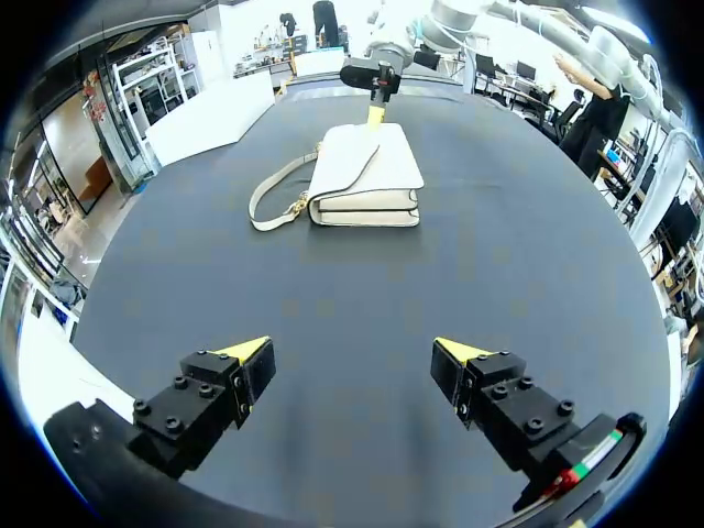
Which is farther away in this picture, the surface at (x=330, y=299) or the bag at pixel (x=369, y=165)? The bag at pixel (x=369, y=165).
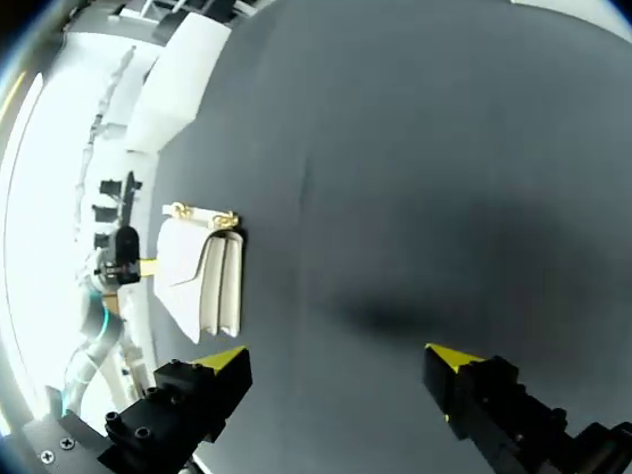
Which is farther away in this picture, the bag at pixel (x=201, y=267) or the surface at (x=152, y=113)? The surface at (x=152, y=113).
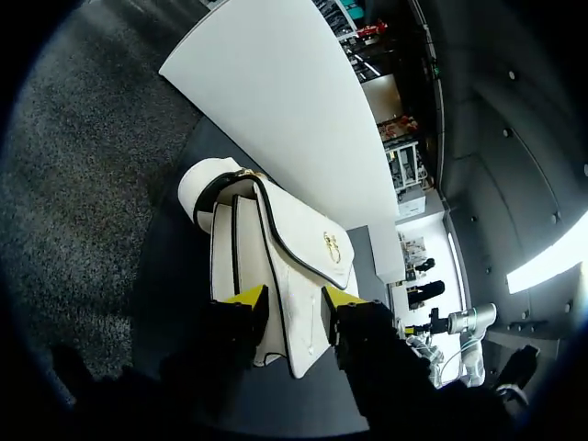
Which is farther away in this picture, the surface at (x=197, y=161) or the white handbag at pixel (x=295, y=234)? The surface at (x=197, y=161).
